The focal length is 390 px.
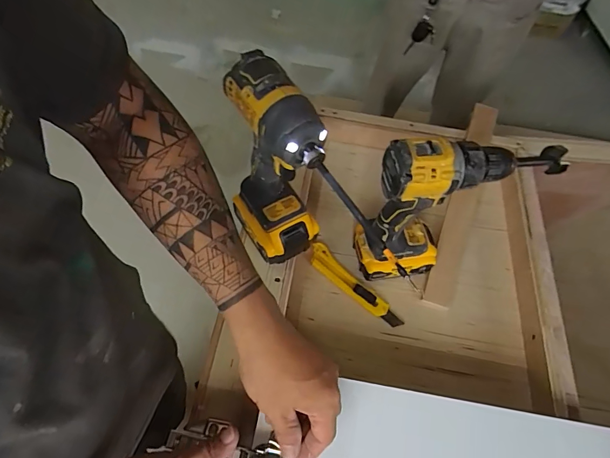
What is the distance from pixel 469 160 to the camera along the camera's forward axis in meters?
0.414

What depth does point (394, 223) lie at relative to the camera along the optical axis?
19.73 inches

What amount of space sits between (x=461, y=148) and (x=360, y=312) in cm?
26.6

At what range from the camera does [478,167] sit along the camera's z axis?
0.417m

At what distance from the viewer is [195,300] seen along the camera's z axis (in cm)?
135.2

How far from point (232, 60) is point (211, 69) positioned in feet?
0.595

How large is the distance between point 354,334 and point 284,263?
0.141 m

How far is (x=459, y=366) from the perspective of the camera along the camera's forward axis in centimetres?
54.0

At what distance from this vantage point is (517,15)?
89.7 cm

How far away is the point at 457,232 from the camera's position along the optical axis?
0.638 metres

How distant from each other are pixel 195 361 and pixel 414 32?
3.839 ft

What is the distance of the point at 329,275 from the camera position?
591 millimetres

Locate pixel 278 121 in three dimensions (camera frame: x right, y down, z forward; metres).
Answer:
(-0.024, -0.096, 0.349)

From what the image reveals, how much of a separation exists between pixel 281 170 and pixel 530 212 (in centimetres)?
44.3

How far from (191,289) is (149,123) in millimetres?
1094

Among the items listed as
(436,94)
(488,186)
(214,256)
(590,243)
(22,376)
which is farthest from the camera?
(590,243)

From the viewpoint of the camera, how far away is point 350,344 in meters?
0.542

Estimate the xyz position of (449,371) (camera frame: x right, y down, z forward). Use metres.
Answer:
(0.197, 0.195, 0.535)

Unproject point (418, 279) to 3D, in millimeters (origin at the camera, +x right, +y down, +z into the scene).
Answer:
(175, 78, 604)

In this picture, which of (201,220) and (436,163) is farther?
(436,163)

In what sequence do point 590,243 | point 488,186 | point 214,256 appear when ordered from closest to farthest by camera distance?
point 214,256
point 488,186
point 590,243

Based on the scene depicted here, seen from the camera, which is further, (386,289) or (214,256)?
(386,289)

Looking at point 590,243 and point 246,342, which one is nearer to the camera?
point 246,342
